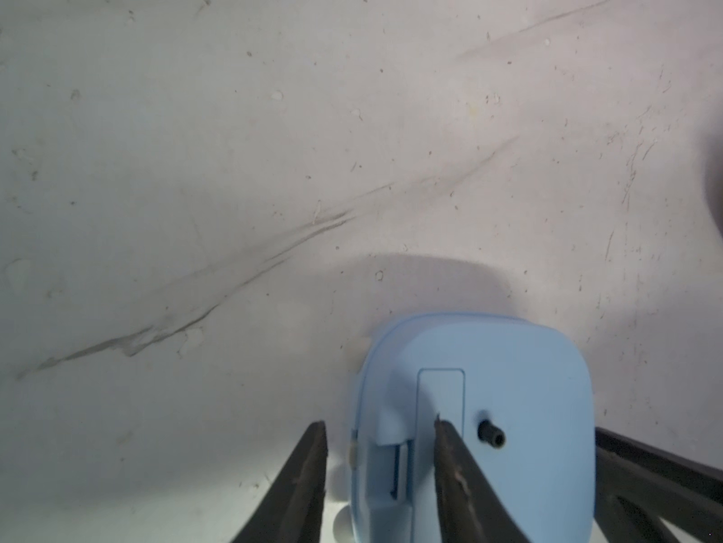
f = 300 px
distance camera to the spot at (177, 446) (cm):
11.5
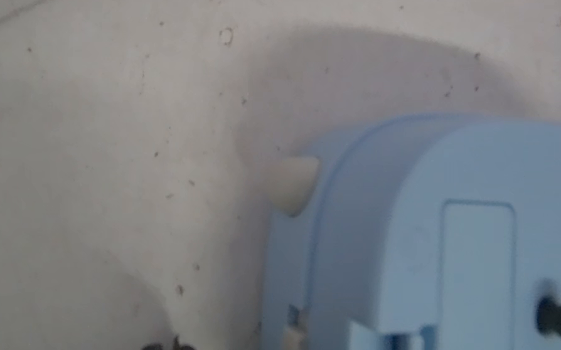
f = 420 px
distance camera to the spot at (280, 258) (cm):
10.3
